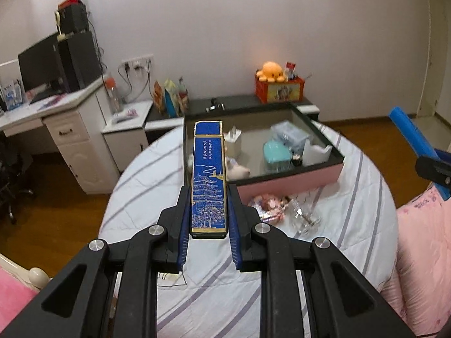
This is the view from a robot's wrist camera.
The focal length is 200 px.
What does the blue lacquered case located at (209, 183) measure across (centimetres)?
About 1.9 centimetres
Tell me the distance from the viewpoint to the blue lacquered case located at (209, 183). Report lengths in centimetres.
About 11.1 centimetres
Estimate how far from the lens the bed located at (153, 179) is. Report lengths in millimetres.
About 374 millimetres
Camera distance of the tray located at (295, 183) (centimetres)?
About 29.6 centimetres
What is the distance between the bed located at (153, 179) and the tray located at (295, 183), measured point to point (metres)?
About 0.260 metres
